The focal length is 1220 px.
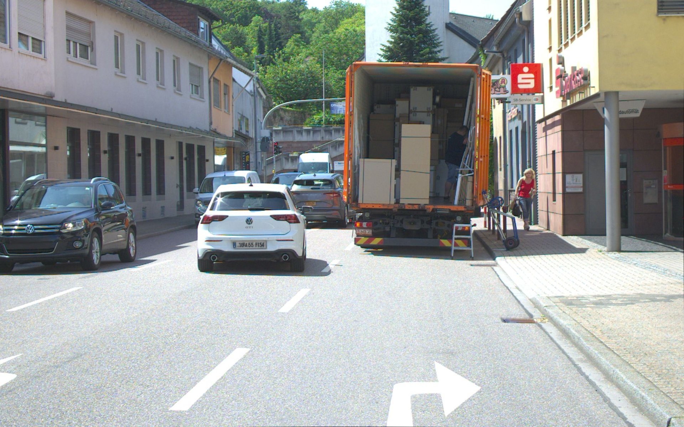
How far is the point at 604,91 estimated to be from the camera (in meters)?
24.2

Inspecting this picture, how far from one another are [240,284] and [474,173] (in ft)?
28.2

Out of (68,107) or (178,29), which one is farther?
(178,29)

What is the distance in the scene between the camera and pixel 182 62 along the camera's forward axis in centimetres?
4594

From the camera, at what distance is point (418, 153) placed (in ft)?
81.2

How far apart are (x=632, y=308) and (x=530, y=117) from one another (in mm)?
25395

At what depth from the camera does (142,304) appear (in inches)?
588

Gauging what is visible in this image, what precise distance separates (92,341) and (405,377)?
3276 millimetres

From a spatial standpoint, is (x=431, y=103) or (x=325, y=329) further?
(x=431, y=103)

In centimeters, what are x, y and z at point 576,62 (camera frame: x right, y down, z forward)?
(547, -338, 2826)

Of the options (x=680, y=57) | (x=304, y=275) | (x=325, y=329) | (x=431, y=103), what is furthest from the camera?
(x=431, y=103)

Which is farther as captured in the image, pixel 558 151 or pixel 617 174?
pixel 558 151

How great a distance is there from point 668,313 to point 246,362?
17.3 ft

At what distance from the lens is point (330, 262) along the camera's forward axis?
22.3 metres

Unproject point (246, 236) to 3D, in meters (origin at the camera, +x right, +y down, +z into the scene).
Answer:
(-1.45, 0.43, 19.10)

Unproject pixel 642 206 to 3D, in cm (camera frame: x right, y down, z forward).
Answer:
(727, -5, 2933)

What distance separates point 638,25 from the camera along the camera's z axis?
919 inches

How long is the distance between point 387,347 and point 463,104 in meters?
19.1

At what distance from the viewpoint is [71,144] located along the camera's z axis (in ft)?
110

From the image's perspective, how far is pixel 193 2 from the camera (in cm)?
5322

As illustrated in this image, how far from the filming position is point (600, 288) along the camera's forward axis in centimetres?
1716

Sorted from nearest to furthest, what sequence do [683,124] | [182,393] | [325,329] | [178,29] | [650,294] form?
[182,393] → [325,329] → [650,294] → [683,124] → [178,29]

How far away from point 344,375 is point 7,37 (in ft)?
69.3
